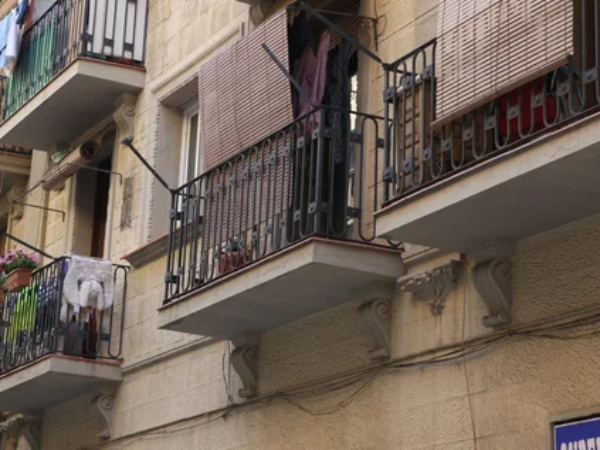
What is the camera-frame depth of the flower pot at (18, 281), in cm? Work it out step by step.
Edge pixels: (5, 280), (30, 280)
True size across the view ≈ 27.7 cm
Size in pixels = 30 - 5 = 25 px
Focal length ≈ 1550 px
Distance = focal length × true size / size in pixels = 1550 × 27.7 / 25 = 1717.4 cm
